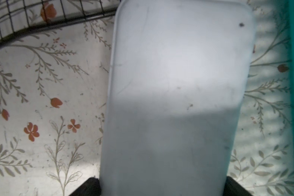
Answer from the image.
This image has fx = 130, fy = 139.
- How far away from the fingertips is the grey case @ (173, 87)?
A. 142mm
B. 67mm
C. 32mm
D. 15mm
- B. 67mm
